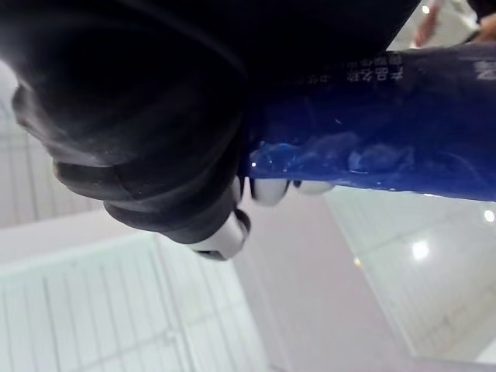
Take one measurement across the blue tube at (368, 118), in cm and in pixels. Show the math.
Real span ≈ 4.2 cm
Endpoints: (368, 58), (368, 187)
Span in pixels = 187 − 58 = 129 px
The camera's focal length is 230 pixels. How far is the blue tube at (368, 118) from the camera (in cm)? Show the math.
Distance = focal length × real span ÷ span in pixels = 230 × 4.2 ÷ 129 = 7.5 cm
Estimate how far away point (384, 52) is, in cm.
7.6
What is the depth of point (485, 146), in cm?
7.1
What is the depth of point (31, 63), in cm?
4.7
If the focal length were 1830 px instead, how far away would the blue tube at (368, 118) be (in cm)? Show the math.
Distance = focal length × real span ÷ span in pixels = 1830 × 4.2 ÷ 129 = 59.6 cm
